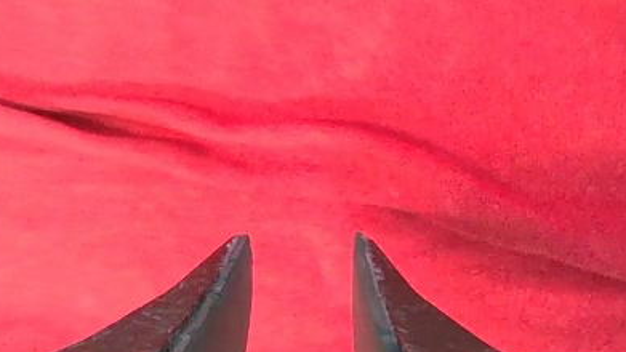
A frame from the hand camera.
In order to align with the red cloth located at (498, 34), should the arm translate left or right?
Right.
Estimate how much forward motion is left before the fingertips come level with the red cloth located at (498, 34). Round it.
6cm.
